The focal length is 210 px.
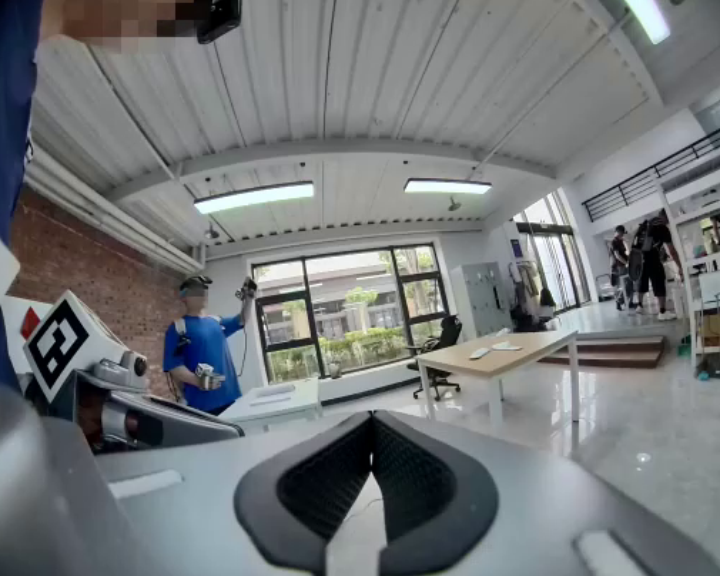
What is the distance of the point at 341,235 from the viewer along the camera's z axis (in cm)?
352.7

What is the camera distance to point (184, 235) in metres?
2.64

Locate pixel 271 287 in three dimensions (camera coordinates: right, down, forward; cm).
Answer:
(-151.6, -2.4, 356.7)

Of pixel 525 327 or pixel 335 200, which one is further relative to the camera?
pixel 525 327

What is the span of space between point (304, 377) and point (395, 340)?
1698mm

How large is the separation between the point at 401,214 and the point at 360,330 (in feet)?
6.88

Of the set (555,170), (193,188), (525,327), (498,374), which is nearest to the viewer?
(498,374)

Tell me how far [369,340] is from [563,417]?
9.587 feet

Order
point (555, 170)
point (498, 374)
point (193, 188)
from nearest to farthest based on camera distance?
point (498, 374) → point (193, 188) → point (555, 170)

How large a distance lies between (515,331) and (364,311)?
10.348 ft

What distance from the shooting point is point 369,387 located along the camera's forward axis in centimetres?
314.5

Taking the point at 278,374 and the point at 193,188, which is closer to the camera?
the point at 193,188

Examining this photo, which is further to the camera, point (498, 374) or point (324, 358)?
point (324, 358)

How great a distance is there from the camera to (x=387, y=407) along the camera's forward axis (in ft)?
8.26

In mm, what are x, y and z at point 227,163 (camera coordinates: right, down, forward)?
(-1138, -1075, 1567)

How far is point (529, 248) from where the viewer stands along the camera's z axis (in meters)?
4.17

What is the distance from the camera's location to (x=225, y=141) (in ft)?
4.96

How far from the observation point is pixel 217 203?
1.76m

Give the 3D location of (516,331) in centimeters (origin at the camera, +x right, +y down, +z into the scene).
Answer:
(322.0, 85.9, 369.3)

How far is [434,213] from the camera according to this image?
3.58 meters

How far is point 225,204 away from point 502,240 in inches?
199.65

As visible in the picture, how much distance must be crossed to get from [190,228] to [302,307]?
2073mm

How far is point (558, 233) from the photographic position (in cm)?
395.9
